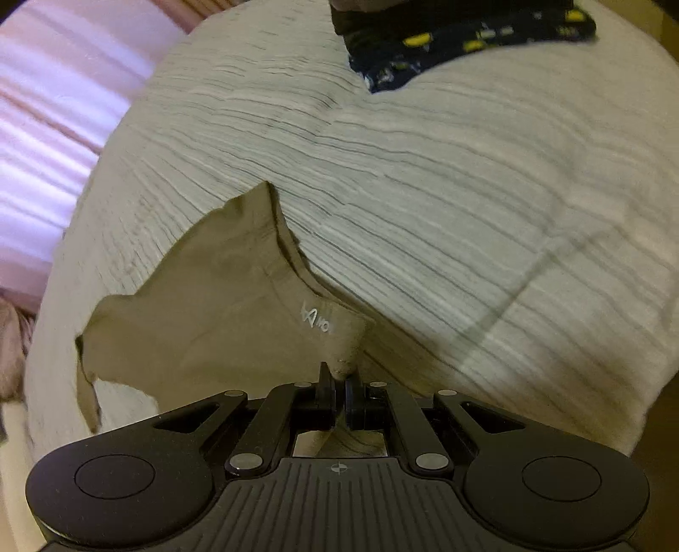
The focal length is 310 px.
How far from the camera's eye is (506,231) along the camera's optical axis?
0.652 feet

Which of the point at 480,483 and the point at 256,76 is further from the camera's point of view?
the point at 256,76

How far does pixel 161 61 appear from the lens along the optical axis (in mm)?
709

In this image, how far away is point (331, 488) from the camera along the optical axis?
0.05m

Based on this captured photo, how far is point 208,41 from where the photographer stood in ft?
1.85

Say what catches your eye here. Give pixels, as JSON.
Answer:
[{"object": "khaki garment", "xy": [221, 314]}]

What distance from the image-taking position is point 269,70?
397 millimetres

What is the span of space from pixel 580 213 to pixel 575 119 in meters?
0.10

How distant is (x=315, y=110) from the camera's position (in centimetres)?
32.3

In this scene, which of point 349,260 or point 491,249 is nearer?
point 491,249

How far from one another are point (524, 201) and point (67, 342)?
0.84m

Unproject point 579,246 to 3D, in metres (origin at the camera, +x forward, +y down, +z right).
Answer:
(0.170, -0.035, 0.171)

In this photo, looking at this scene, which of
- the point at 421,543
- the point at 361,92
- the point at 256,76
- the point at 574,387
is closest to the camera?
the point at 421,543

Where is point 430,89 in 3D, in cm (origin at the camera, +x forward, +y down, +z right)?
(25.1, -20.3, 9.3)

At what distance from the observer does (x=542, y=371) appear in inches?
6.45

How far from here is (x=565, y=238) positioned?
176mm

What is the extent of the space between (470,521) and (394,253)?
0.673 feet

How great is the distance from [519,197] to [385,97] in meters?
0.17
